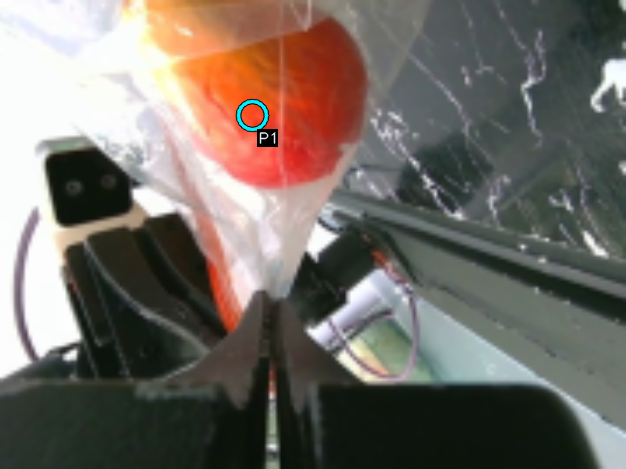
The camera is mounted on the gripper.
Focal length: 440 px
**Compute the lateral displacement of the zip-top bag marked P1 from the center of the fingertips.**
left: 0.5 cm

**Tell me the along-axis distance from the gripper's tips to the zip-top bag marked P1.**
2.6 cm

